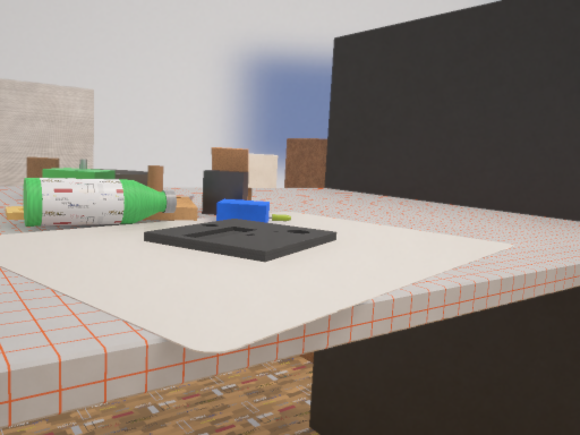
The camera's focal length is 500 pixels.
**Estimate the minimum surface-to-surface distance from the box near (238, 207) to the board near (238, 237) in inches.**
0.6

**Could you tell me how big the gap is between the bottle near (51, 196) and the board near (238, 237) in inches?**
2.4

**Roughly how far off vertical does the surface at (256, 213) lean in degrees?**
0

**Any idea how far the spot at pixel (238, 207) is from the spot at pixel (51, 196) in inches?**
9.1

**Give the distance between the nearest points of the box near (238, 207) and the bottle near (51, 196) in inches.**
2.2

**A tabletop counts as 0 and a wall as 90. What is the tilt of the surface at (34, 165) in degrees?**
90

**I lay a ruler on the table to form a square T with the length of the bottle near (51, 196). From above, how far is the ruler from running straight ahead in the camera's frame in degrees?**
32

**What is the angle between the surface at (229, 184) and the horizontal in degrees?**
90

